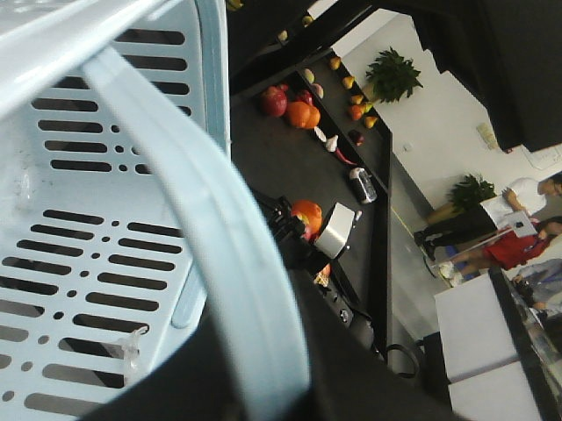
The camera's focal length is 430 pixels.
### Which one is more in the foreground, the point at (487,80) or the point at (213,147)? Return JSON.
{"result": "point at (213,147)"}

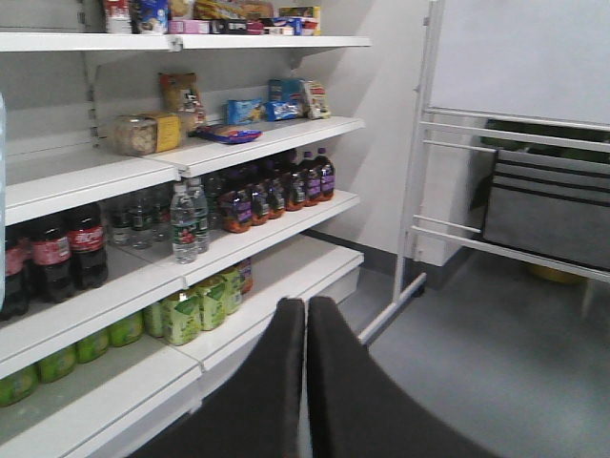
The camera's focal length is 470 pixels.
### Which one is more in the foreground, the point at (83,23) or the point at (308,93)? Return JSON.
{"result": "point at (83,23)"}

